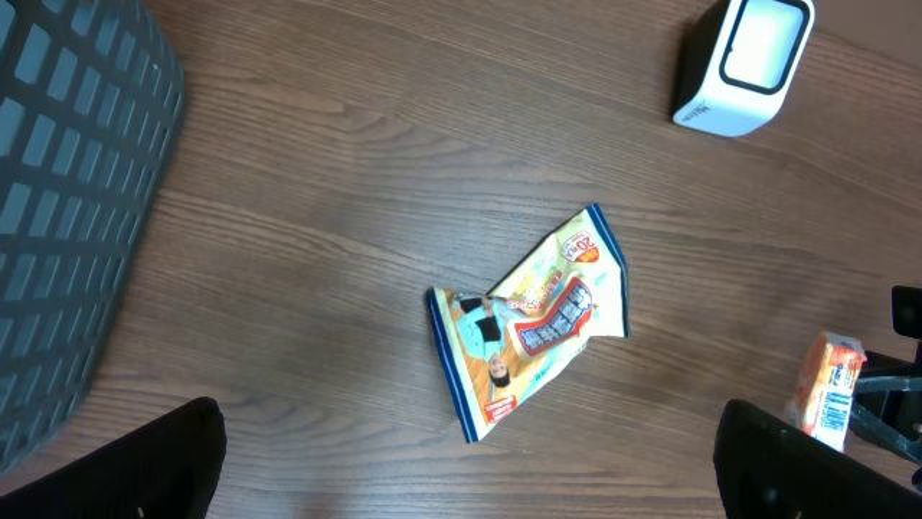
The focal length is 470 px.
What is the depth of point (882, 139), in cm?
54.9
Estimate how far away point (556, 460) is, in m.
0.469
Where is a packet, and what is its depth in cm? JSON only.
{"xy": [513, 332], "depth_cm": 41.6}
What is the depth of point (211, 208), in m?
0.422
